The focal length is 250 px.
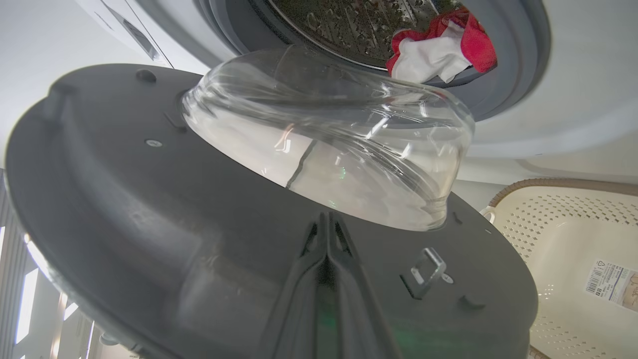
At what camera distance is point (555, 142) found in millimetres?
297

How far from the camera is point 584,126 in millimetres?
251

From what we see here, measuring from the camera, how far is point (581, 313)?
33.4 centimetres

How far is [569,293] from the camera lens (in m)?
0.340

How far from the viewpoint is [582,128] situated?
0.254 metres

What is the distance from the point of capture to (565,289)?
34.0 centimetres

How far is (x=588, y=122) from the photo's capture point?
0.242 meters

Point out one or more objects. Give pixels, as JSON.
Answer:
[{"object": "drum", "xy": [349, 24]}]

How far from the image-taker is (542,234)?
1.148ft
